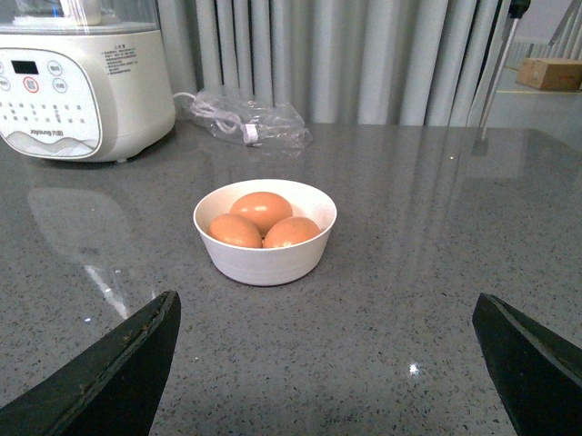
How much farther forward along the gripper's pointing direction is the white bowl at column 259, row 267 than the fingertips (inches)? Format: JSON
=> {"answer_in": 5.6}
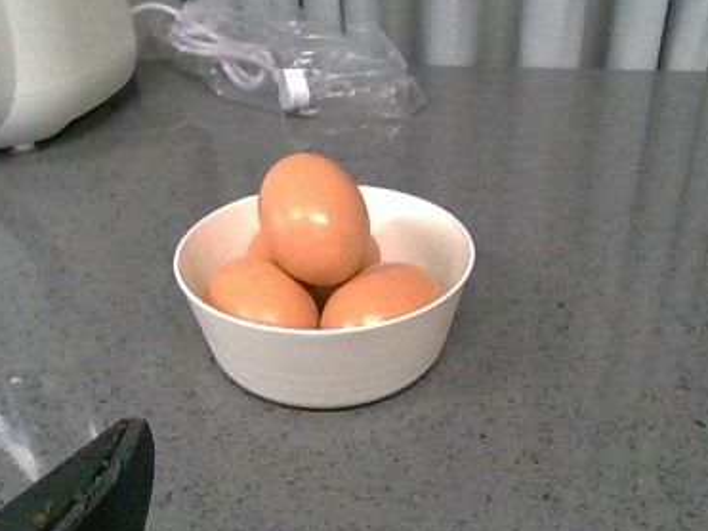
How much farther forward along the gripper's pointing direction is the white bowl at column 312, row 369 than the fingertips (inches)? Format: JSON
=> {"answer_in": 5.6}
